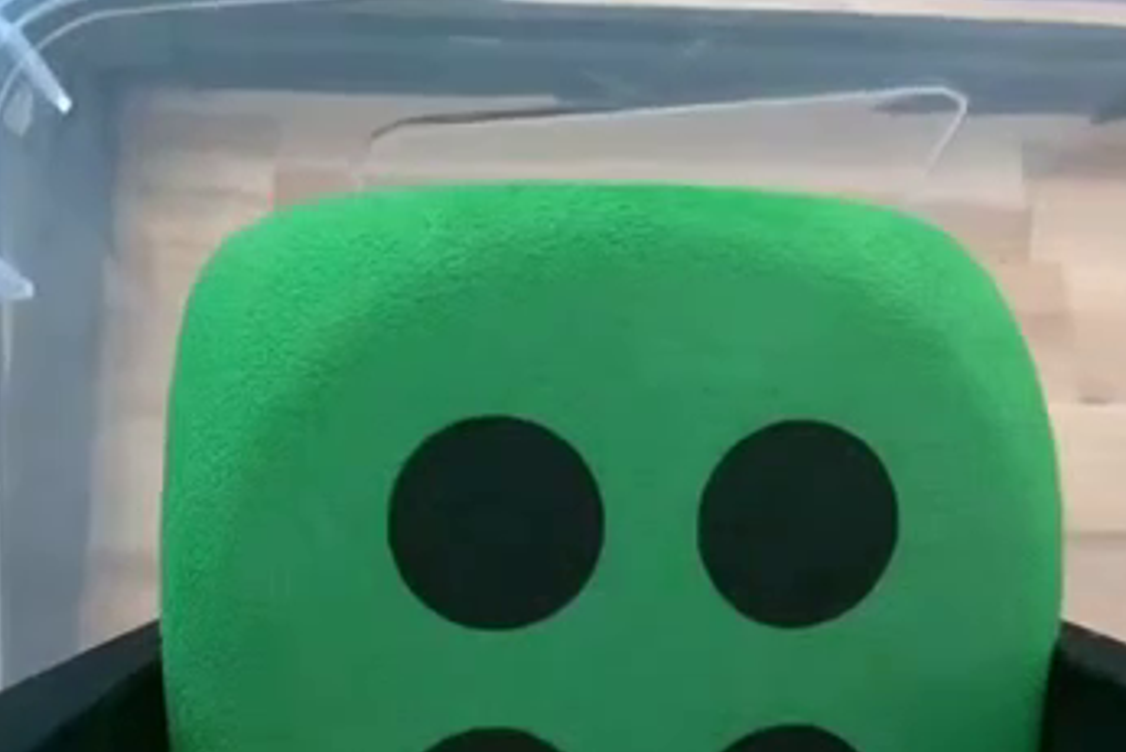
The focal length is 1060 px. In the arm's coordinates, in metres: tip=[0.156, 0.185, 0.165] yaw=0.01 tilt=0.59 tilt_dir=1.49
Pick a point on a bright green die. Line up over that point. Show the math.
Bright green die: pixel (616, 695)
Spot straight below the gripper: (608, 645)
Gap right in the image ≈ -0.003 m
Gap up in the image ≈ -0.005 m
Image right, in the arm's axes = (cos(yaw), sin(yaw)) = (cos(0.01), sin(0.01)) = (1.000, 0.010)
Image up, in the arm's axes = (-sin(yaw), cos(yaw)) = (-0.010, 1.000)
Move = gap right × image right + gap up × image up = -0.003 × (1.000, 0.010) + (-0.005) × (-0.010, 1.000) = (-0.003, -0.005) m
New position = tip + move = (0.156, 0.185) + (-0.003, -0.005) = (0.153, 0.180) m
Distance to move = √((-0.003)² + (-0.005)²) = 0.006 m
Lined up before the move (within 0.02 m)? 0.006 < 0.02, so yes
